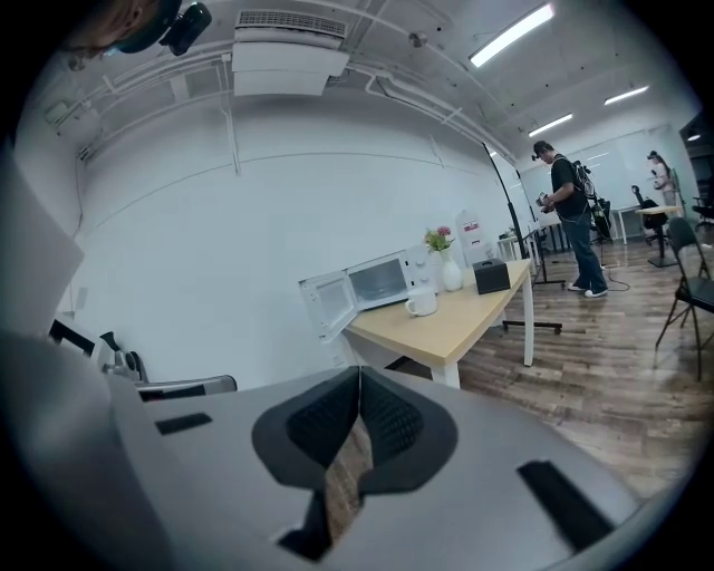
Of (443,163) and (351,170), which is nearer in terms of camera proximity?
(351,170)

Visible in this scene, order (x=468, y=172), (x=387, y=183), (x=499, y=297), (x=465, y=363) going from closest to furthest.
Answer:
(x=499, y=297) → (x=465, y=363) → (x=387, y=183) → (x=468, y=172)

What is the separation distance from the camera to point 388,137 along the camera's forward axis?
5.839 ft

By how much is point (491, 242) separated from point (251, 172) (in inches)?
143.16

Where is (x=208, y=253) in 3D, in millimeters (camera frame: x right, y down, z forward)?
(-1067, -219, 939)

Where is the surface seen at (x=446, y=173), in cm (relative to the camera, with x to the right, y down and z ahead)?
(138.2, -177.2, 221.5)

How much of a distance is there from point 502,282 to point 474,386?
885mm

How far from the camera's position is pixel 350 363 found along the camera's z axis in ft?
4.185

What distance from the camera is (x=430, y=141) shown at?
217.2 centimetres

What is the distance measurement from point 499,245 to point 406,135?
8.641 feet

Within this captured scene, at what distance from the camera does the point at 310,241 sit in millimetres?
1268

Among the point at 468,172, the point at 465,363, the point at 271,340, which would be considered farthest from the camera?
the point at 468,172

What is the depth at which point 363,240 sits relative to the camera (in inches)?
57.78

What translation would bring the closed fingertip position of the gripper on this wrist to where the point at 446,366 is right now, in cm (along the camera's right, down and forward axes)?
(20.4, 13.2, 22.9)

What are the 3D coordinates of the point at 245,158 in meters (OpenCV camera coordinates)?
(-0.969, -1.074, 1.072)

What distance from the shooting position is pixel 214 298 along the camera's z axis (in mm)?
942

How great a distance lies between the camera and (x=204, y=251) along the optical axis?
0.929 m

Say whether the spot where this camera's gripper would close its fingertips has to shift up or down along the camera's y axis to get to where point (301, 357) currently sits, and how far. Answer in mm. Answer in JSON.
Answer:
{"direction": "down", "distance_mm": 490}

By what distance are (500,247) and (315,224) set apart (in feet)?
11.409

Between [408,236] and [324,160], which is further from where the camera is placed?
[408,236]

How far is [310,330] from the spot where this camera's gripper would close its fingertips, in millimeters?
1199

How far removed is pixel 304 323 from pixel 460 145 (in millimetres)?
4348

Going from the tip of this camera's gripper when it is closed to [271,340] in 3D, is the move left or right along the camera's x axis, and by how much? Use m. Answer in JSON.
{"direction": "left", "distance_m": 0.619}

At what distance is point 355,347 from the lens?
4.455 feet

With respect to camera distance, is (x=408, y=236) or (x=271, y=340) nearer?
(x=271, y=340)

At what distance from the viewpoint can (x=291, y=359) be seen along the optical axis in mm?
1132

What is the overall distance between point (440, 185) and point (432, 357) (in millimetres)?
2552
